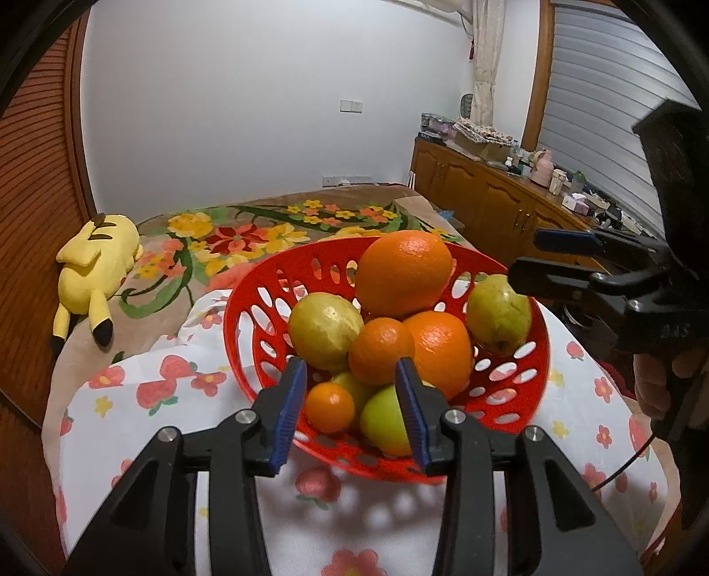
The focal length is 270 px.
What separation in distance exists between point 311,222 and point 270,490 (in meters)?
0.997

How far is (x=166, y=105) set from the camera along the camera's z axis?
109.2 centimetres

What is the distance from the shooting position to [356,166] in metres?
1.960

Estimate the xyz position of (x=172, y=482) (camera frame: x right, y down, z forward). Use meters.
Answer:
(-0.044, 0.046, 0.043)

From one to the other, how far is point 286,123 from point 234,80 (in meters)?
0.493

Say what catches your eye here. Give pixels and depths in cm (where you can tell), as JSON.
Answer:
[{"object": "big orange", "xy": [403, 273], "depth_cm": 21.7}, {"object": "yellow plush toy", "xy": [95, 262]}, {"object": "wooden cabinet", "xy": [487, 199], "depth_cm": 144.9}, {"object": "small orange", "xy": [330, 407], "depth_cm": 15.3}, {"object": "red perforated basket", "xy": [248, 319], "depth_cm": 20.3}]

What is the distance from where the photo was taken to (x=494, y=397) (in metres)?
0.188

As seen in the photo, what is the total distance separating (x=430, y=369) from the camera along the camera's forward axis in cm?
18.3

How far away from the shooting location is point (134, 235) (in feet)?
2.274

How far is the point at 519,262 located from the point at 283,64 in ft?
6.269

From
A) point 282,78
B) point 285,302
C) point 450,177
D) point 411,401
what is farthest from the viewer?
point 450,177

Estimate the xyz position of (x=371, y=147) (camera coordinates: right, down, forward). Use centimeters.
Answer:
(15.1, -113.3, 188.7)

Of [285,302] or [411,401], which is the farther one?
[285,302]

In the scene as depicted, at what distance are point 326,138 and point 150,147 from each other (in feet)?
4.115

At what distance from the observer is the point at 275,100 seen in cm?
139.8

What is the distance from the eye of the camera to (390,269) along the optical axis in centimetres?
21.9

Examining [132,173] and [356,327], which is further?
[132,173]

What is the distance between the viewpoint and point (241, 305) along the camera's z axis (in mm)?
175
